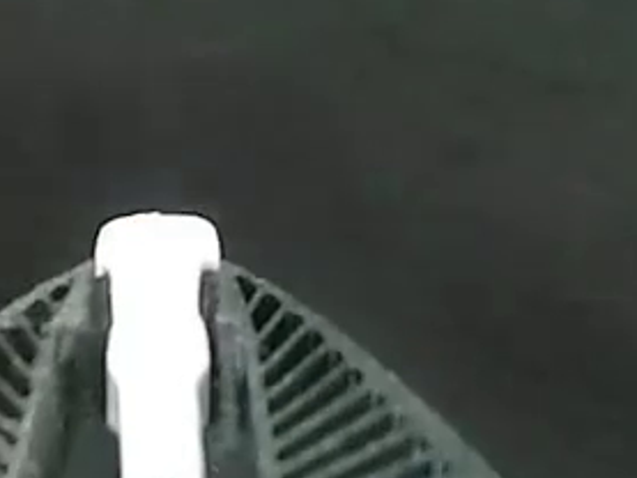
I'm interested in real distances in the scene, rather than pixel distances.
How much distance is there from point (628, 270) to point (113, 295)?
0.131 m

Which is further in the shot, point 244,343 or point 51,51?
point 51,51

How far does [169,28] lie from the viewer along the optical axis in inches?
8.59

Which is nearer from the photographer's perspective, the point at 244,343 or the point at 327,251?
the point at 244,343

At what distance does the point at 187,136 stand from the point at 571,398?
0.093 metres

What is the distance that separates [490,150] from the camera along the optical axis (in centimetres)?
22.1

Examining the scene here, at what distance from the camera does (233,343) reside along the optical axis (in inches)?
4.54

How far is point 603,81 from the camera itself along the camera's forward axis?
0.223 m

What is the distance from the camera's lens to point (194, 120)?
0.713 ft

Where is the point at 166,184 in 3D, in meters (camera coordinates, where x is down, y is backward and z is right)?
(-0.011, -0.216, -0.032)

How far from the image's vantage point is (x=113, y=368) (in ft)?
0.390

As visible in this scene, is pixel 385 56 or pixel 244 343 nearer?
pixel 244 343

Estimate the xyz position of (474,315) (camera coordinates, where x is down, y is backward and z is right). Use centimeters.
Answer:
(1.5, -21.9, 3.1)

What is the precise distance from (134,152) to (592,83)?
0.097 m

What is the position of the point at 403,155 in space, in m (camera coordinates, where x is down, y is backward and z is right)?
(-0.017, -0.220, 0.018)

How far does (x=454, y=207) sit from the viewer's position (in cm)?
22.0

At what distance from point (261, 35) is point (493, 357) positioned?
0.266 feet

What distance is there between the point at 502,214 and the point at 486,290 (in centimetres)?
1.6

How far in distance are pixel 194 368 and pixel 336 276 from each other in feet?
0.328

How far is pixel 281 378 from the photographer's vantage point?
108 millimetres

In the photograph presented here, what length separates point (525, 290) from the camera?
22.0 cm
